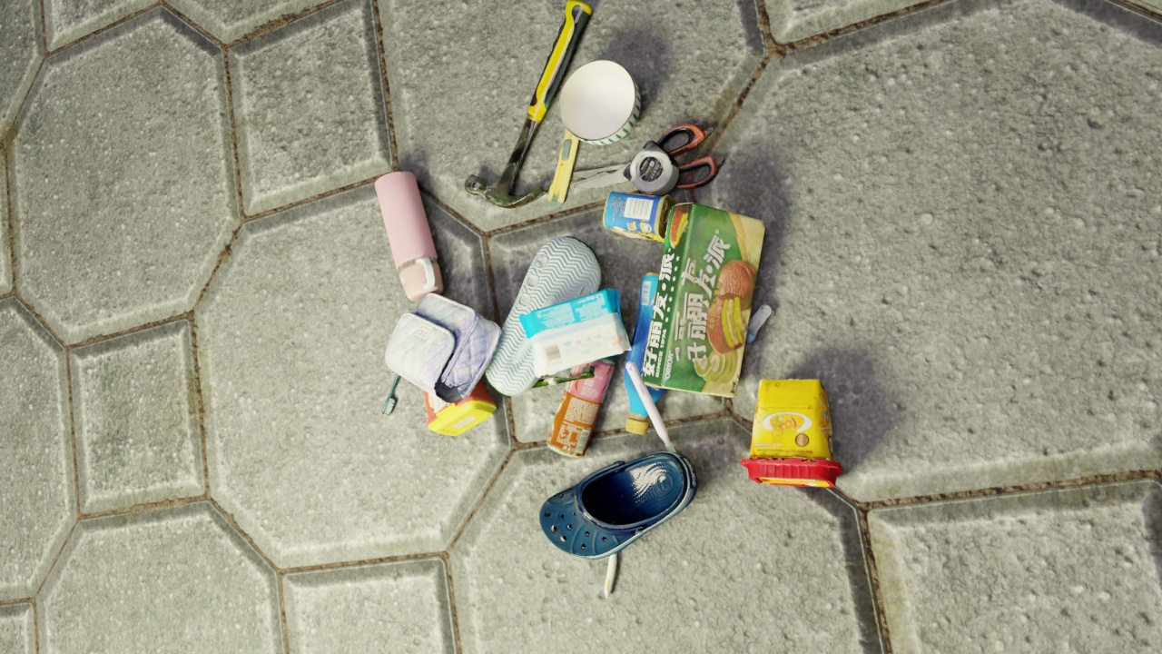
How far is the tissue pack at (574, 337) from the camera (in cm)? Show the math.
Edges: (528, 341), (621, 313)
True span across the view ≈ 12.9 cm
Span in pixels = √((621 − 528)² + (341 − 313)²) = 97 px
Focal length ≈ 830 px
Distance from the camera = focal length × true span / span in pixels = 830 × 12.9 / 97 = 110.4 cm
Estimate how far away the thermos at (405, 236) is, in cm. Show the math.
Edges: (391, 172), (423, 297)
True span across the view ≈ 20.0 cm
Span in pixels = √((423 − 391)² + (297 − 172)²) = 129 px
Distance from the camera = focal length × true span / span in pixels = 830 × 20.0 / 129 = 128.7 cm
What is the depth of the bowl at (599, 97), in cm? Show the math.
Edges: (599, 60), (599, 145)
True span across the view ≈ 12.2 cm
Span in pixels = 145 − 60 = 85 px
Distance from the camera = focal length × true span / span in pixels = 830 × 12.2 / 85 = 119.1 cm
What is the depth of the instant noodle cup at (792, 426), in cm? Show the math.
Edges: (792, 379), (792, 485)
True span across the view ≈ 13.3 cm
Span in pixels = 485 − 379 = 106 px
Distance from the camera = focal length × true span / span in pixels = 830 × 13.3 / 106 = 104.1 cm
